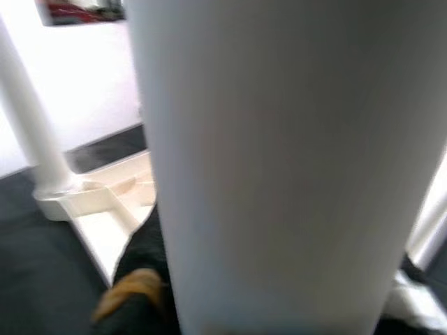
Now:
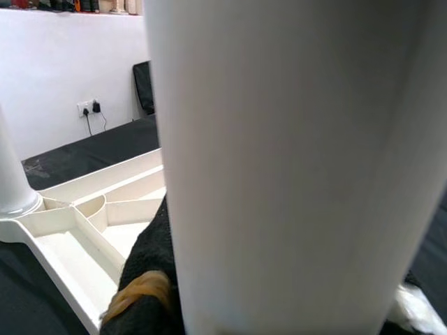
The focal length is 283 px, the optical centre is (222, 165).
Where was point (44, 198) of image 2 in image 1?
[84, 180]
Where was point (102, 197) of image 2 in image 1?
[134, 178]
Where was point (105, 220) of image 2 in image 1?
[137, 201]
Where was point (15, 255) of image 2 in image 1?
[60, 232]
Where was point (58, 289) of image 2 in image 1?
[92, 264]
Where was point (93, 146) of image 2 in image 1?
[135, 135]
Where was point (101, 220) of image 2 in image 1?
[134, 201]
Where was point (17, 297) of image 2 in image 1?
[58, 268]
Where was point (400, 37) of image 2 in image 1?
out of view
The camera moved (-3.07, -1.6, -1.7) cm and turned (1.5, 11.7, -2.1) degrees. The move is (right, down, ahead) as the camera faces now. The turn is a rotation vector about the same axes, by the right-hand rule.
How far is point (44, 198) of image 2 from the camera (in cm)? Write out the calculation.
Same point in image 1: (84, 180)
Lens distortion: small
With the camera's turn undone = (84, 180) rotated by (-1.5, -11.7, 2.1) degrees = (2, 183)
Parallax in x = 2 - 44 = -42 px
Pixels from centre = 2 - 222 = -220 px
Depth = (focal length × move right - pixels from centre × move ahead) / parallax = (283 × (-3.07) - (-220) × (-1.7)) / (-42) = (-868.81 - 374) / (-42) = -1242.81 / (-42) = 29.6 cm
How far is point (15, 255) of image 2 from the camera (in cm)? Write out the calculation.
Same point in image 1: (60, 232)
Lens distortion: small
With the camera's turn undone = (60, 232) rotated by (-1.5, -11.7, 2.1) degrees = (-33, 243)
Parallax in x = -33 - 15 = -48 px
Pixels from centre = -33 - 222 = -255 px
Depth = (focal length × move right - pixels from centre × move ahead) / parallax = (283 × (-3.07) - (-255) × (-1.7)) / (-48) = (-868.81 - 433.5) / (-48) = -1302.31 / (-48) = 27.1 cm
